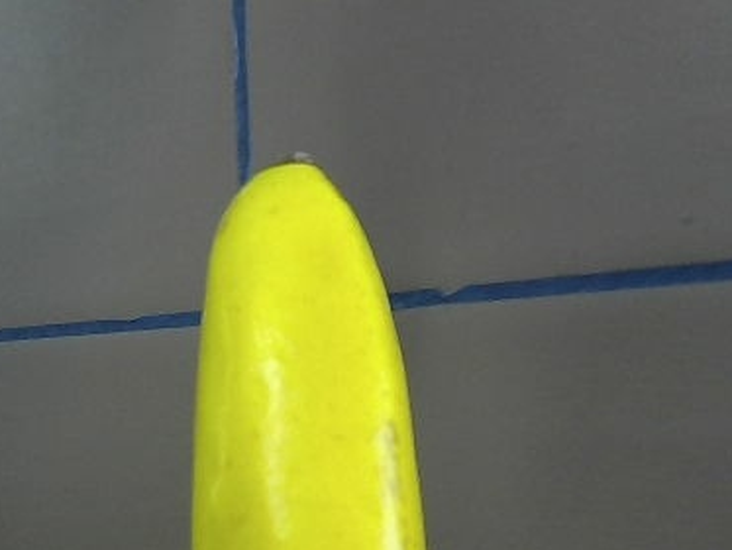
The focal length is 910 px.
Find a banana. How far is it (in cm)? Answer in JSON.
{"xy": [309, 531], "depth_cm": 13.6}
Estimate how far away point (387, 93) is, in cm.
54.2
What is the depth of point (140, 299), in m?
0.626
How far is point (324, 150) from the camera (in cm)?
56.1
